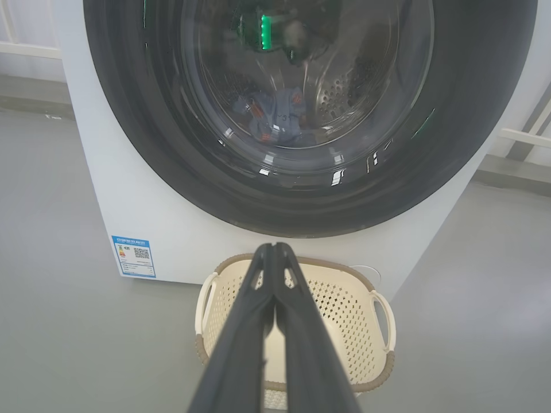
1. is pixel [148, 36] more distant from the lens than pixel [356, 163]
no
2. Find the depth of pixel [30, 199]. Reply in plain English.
From where the picture was taken, pixel [30, 199] is about 73.0 centimeters away.
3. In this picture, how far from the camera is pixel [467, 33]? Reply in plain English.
The distance between the lens and pixel [467, 33] is 27.3 centimeters.
